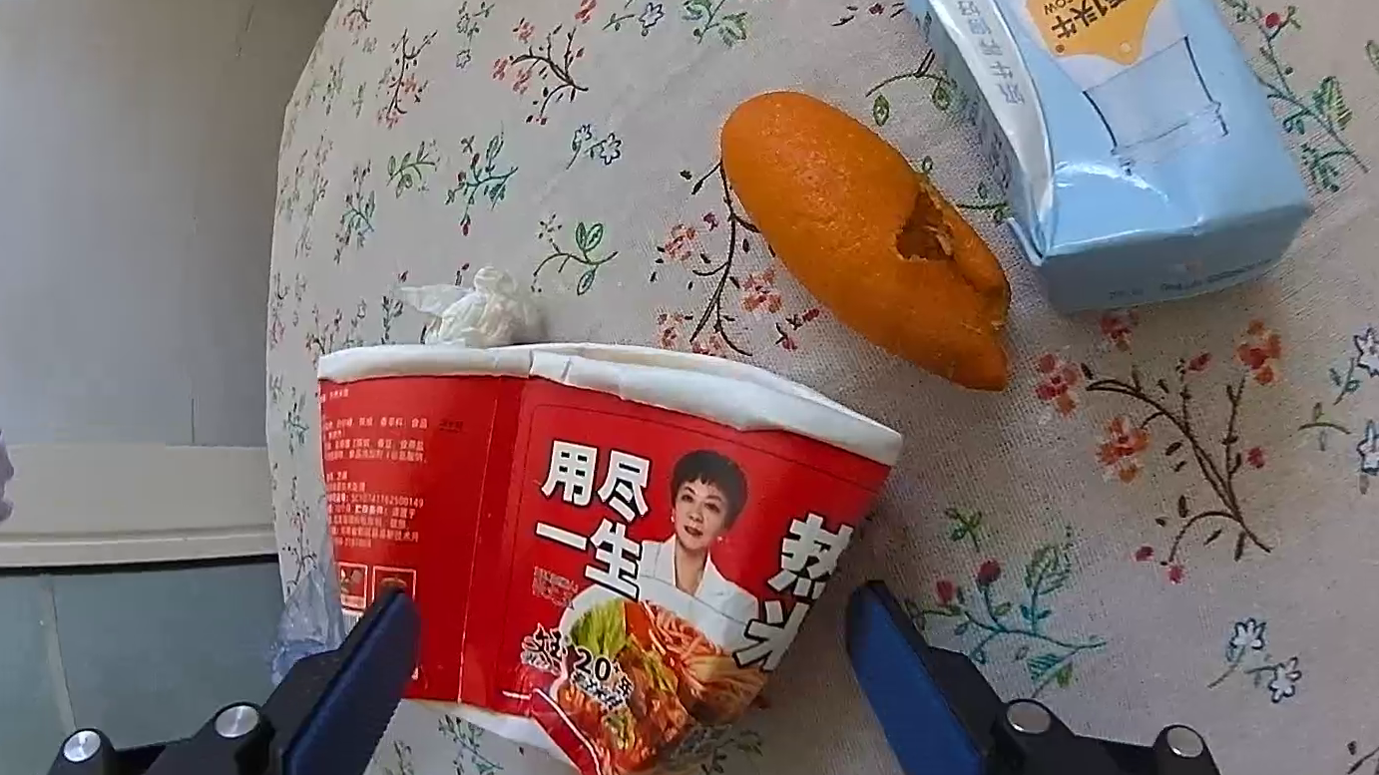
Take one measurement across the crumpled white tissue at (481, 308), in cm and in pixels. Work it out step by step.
Actual span ≈ 3.9 cm
Edges: (422, 314), (543, 302)
Apparent span = √((543 − 422)² + (314 − 302)²) = 122 px
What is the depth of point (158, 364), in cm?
43.7
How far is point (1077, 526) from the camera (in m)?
0.092
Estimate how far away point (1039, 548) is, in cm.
9.7
